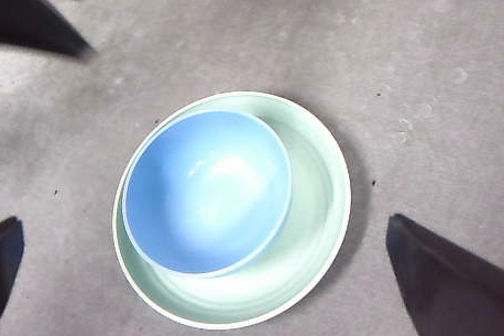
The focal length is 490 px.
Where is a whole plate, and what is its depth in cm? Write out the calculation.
Pixel: (248, 295)
Edges: (143, 299), (319, 123)
Size in the image = √((319 − 143)² + (299 − 123)²) = 249 px
Physical size ≈ 20.1 cm
Depth = focal length × physical size / size in the image = 490 × 20.1 / 249 = 39.6 cm
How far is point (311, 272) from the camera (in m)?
0.37
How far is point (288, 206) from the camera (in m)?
0.37
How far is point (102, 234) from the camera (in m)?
0.45
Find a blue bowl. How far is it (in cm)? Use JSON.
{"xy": [209, 184], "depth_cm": 44.1}
